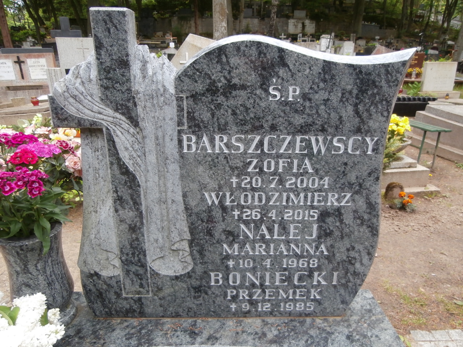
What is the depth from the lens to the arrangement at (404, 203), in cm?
260.0
